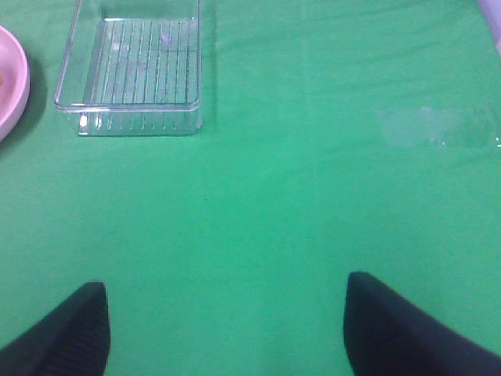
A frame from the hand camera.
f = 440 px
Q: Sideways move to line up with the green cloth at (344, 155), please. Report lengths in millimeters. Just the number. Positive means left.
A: -126
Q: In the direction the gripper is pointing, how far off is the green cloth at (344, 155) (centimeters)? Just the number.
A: 30.5
